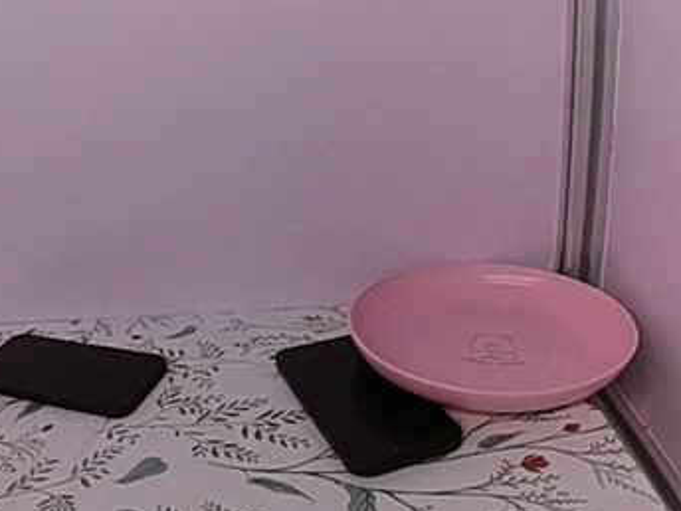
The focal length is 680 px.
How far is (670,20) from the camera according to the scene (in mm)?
370

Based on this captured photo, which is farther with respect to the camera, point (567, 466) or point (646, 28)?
point (646, 28)

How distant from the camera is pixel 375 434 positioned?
0.373m

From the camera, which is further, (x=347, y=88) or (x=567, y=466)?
(x=347, y=88)

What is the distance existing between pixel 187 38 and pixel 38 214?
0.614ft

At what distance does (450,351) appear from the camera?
453 millimetres

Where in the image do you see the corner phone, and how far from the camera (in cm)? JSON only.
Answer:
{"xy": [367, 407], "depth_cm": 40.1}

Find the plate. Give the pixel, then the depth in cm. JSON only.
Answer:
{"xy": [495, 337], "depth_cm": 46.5}

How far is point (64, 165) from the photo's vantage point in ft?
1.657

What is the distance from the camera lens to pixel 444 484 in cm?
34.1

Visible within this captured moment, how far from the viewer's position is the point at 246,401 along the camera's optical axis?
16.85 inches

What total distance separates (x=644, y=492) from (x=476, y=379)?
0.135 meters

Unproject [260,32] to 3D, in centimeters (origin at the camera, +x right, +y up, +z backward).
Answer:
(-6.1, 16.2, -47.6)

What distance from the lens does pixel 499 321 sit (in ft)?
1.590

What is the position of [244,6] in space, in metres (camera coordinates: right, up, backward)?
(-0.073, 0.180, -0.469)

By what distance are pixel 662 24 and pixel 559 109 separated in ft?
0.417

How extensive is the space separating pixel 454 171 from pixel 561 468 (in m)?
0.254

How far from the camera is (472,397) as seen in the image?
367 millimetres

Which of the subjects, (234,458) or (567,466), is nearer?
(567,466)
